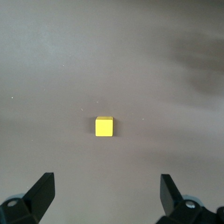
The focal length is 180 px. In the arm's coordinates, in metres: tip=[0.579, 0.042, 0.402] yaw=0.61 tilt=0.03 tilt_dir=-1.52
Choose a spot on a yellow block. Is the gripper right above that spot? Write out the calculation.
Yellow block: pixel (104, 127)
Going straight down, the gripper lands at: (118, 113)
Offset right in the image ≈ -0.040 m
Offset up in the image ≈ -0.032 m
Image right, in the arm's axes = (cos(yaw), sin(yaw)) = (cos(0.61), sin(0.61)) = (0.820, 0.573)
Image up, in the arm's axes = (-sin(yaw), cos(yaw)) = (-0.573, 0.820)
Move = offset right × image right + offset up × image up = -0.040 × (0.820, 0.573) + (-0.032) × (-0.573, 0.820) = (-0.014, -0.049) m
Goal = tip + move = (0.579, 0.042) + (-0.014, -0.049) = (0.565, -0.007) m
Distance to move = √((-0.014)² + (-0.049)²) = 0.051 m
Lined up (within 0.02 m)? 0.051 ≥ 0.02, so no
